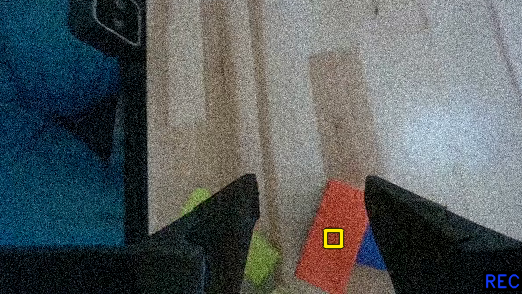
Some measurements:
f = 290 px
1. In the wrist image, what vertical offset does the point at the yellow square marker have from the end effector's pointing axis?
5.5 cm down.
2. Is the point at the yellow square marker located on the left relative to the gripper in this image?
No.
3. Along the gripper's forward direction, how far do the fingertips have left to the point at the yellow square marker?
Approximately 3.6 cm.
